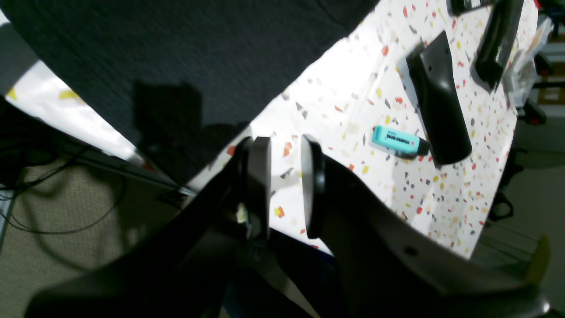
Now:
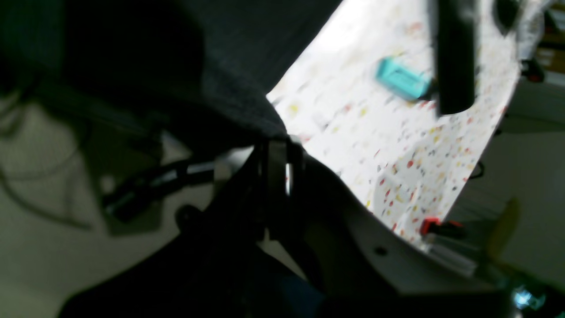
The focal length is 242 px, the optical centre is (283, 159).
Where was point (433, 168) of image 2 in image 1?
[445, 213]
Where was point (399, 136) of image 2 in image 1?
[405, 186]
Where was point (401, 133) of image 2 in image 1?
[406, 183]
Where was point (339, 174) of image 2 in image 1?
hidden
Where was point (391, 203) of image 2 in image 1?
hidden
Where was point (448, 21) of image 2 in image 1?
[428, 92]
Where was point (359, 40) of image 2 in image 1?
[354, 117]
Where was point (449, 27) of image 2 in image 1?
[430, 96]
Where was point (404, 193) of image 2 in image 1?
hidden
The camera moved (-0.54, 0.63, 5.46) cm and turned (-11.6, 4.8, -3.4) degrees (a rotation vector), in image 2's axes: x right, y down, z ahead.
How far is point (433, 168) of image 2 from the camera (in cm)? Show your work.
Same point in image 1: (445, 213)
Lens distortion: small
With the camera's turn undone = (445, 213) rotated by (11.6, -4.8, 3.4) degrees = (412, 170)
Disparity in x = 412 - 433 = -21 px
Pixels from centre = 412 - 283 = 129 px
Depth = (focal length * move right - pixels from centre * move ahead) / disparity = (242 * (-0.54) - 129 * 5.46) / (-21) = (-130.68 - 704.34) / (-21) = -835.02 / (-21) = 39.8 cm
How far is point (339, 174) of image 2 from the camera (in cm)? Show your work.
Same point in image 1: hidden, so can't triangulate
Depth by eye ~ 26.2 cm
